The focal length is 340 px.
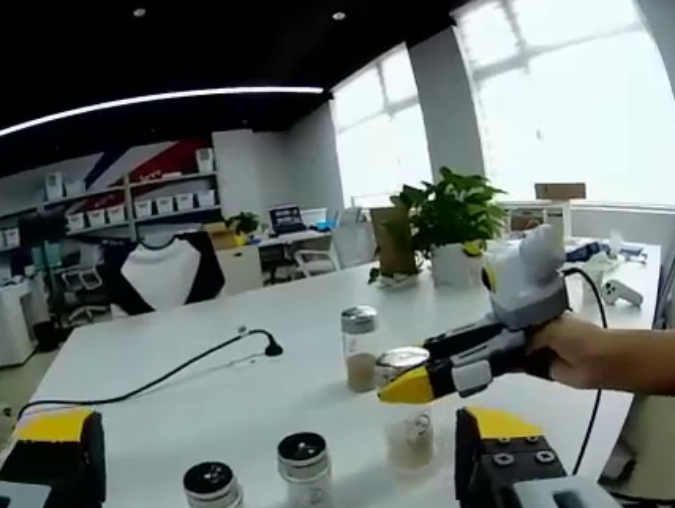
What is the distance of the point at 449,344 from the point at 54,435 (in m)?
0.321

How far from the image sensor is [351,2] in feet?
8.035

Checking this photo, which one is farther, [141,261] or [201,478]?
[141,261]

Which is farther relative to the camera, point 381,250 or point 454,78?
point 454,78

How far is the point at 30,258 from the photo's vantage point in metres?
3.491

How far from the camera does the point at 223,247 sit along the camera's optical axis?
3.028 meters

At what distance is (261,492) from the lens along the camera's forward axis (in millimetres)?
279

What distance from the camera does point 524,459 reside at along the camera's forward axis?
73 millimetres

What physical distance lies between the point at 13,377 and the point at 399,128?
4556mm

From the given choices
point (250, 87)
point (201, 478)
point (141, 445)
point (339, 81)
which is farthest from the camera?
point (339, 81)

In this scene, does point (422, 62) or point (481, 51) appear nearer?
point (481, 51)

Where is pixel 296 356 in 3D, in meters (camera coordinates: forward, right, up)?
(0.627, -0.077, -0.202)

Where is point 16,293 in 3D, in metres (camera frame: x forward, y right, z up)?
(2.121, -3.152, -0.363)

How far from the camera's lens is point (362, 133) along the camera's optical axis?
3.952m

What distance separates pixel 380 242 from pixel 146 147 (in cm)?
487.8

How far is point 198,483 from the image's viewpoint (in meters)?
0.194

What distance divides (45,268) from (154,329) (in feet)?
10.303

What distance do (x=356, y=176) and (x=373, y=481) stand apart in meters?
4.155

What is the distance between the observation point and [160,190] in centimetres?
459.1

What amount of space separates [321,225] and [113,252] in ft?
8.969

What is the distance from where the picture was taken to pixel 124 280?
1.043 meters

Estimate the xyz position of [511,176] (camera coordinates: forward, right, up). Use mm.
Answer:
(2364, 1418, 620)

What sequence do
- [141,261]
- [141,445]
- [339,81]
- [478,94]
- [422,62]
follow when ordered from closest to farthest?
[141,445] < [141,261] < [478,94] < [422,62] < [339,81]
